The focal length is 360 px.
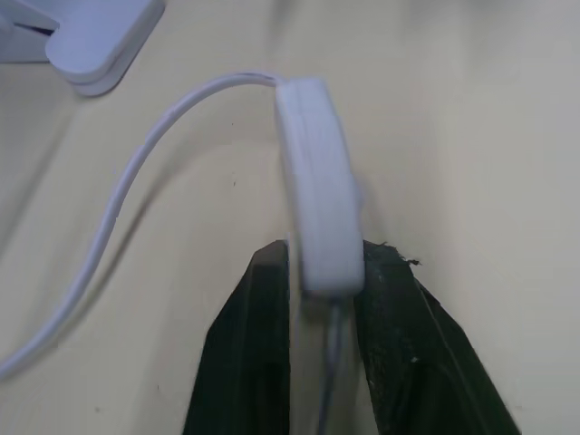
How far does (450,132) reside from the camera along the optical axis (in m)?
0.117

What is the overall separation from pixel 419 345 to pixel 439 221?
5.3 cm

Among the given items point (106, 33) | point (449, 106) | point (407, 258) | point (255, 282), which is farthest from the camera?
point (106, 33)

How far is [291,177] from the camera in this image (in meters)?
0.082

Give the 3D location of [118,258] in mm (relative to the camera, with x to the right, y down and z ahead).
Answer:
(-59, 14, 122)

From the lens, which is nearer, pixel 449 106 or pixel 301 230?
pixel 301 230

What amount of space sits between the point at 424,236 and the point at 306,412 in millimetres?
57

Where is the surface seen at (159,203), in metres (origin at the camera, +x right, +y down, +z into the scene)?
(-0.047, -0.006, 0.128)

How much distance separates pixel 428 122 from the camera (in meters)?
0.120

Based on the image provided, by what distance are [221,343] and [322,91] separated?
0.062m

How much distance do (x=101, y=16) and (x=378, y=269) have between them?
0.174 metres

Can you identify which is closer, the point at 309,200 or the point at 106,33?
the point at 309,200

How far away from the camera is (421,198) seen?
0.109 meters

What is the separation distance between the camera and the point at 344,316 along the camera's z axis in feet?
0.309

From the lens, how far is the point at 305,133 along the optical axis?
83 millimetres

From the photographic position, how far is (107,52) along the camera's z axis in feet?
0.518

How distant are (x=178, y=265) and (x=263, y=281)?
51 mm

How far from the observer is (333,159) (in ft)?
0.264

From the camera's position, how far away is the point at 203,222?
121mm

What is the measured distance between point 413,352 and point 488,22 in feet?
0.441

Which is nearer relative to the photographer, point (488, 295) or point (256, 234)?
point (488, 295)

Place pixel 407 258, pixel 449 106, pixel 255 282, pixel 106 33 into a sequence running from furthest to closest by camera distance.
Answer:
pixel 106 33
pixel 449 106
pixel 407 258
pixel 255 282

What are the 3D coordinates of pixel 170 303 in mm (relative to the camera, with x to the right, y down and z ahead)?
(-37, 26, 111)
